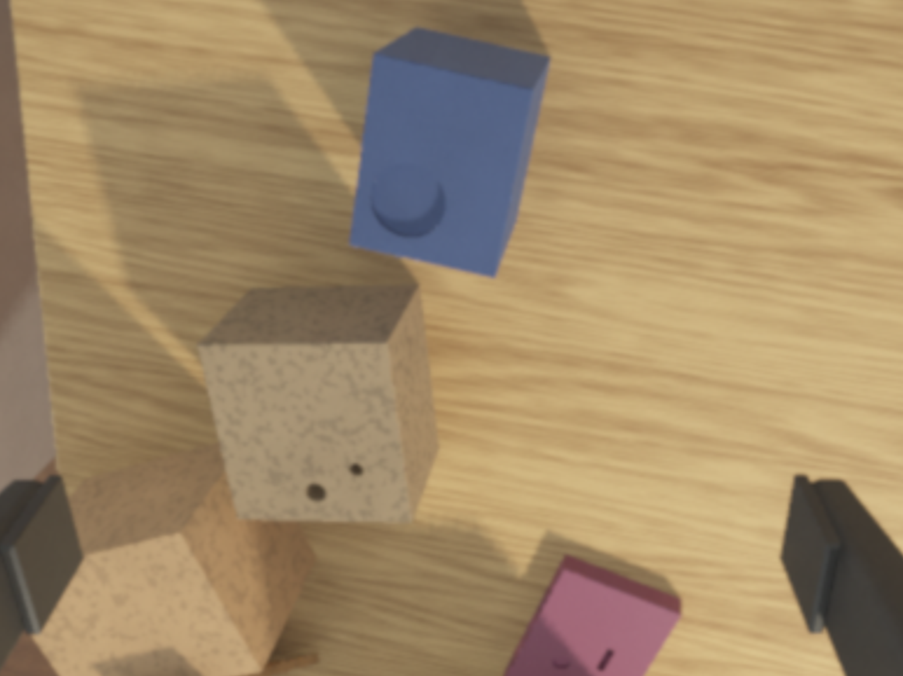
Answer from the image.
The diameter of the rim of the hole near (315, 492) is 1 cm.
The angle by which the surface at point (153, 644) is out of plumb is 90°.
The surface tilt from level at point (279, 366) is 0°.
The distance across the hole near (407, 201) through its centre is 3 cm.
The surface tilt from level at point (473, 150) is 0°.
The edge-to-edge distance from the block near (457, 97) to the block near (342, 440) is 4 cm.
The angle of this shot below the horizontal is 63°.
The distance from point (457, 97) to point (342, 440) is 15 cm.
